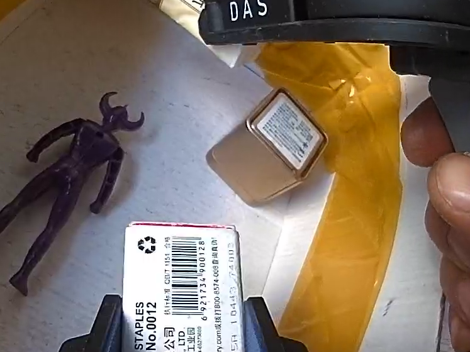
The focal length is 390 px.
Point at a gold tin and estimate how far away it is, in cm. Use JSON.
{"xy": [268, 149], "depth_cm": 20.2}
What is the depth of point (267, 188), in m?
0.223
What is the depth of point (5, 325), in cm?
16.6
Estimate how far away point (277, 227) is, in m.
0.251
